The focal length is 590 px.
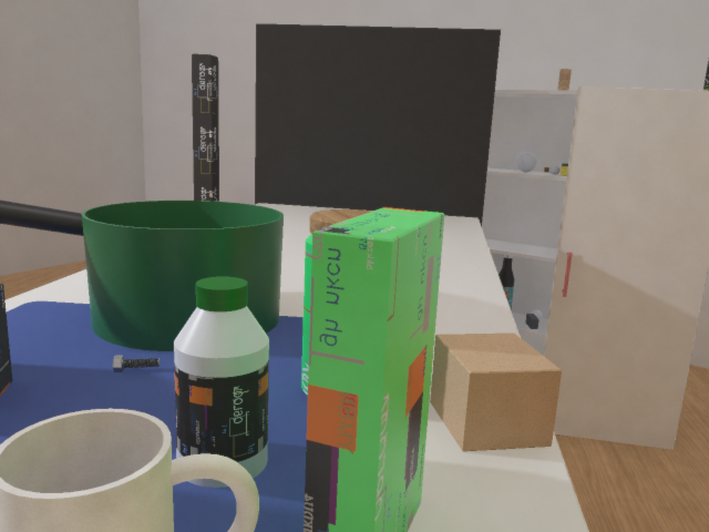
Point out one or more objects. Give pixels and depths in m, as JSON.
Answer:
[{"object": "box", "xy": [370, 369], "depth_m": 0.235}, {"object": "pot", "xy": [165, 261], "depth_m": 0.521}, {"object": "bolt", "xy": [131, 364], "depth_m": 0.496}, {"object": "bottle", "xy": [223, 379], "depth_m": 0.330}]

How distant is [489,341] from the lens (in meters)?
0.44

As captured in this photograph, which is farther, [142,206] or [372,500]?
[142,206]

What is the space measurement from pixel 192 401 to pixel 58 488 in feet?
0.28

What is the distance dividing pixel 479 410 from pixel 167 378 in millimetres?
256

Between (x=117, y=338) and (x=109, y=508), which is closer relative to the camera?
(x=109, y=508)

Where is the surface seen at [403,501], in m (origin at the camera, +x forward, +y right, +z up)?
(0.296, 0.025, -0.119)

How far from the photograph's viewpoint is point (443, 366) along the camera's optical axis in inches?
17.11

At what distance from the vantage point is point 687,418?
1.96 metres

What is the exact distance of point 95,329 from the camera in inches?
22.58

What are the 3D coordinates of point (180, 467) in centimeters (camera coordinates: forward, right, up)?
(24.4, -7.3, -8.4)

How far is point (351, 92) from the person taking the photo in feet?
4.82

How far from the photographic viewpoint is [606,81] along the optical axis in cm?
241.5

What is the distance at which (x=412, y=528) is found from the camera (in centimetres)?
31.9

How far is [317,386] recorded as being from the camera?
246 mm

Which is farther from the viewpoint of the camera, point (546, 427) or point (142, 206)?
point (142, 206)

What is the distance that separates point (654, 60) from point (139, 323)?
7.900 feet

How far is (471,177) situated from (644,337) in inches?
28.60
